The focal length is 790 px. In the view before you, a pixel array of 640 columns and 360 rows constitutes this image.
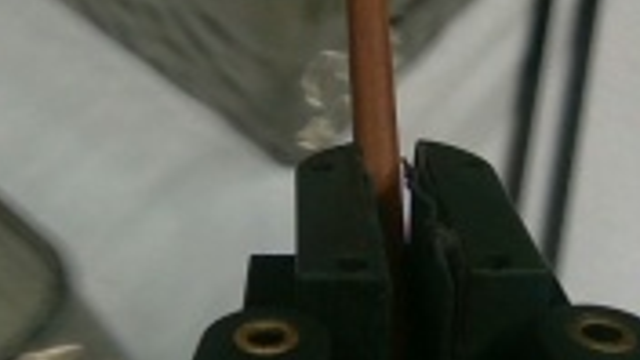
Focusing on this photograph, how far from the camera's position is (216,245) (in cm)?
22.1

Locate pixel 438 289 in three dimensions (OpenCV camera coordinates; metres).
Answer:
(0.012, 0.011, 0.081)

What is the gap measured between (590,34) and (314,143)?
0.097 m

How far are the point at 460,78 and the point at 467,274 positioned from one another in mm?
177

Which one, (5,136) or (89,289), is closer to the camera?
(89,289)

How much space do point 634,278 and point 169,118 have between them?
142 millimetres

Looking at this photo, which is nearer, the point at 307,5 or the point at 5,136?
the point at 307,5

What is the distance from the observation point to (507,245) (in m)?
0.081

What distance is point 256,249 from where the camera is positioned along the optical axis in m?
0.220

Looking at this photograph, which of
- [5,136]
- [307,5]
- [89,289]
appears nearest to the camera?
[307,5]

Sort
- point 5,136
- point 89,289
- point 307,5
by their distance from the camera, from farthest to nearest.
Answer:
1. point 5,136
2. point 89,289
3. point 307,5

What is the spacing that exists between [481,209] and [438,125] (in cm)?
15.2

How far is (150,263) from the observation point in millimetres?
219

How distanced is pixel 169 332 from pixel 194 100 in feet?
0.244

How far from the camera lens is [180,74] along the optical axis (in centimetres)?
23.9

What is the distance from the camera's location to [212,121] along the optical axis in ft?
0.793

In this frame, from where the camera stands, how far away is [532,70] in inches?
9.61

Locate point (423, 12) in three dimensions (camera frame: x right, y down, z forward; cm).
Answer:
(3.0, -4.8, 22.9)

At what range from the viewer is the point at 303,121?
214 millimetres

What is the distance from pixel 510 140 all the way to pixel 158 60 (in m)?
0.109

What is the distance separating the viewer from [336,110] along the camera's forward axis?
0.729 feet

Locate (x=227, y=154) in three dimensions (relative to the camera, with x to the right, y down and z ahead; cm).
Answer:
(-2.8, -0.8, 23.6)
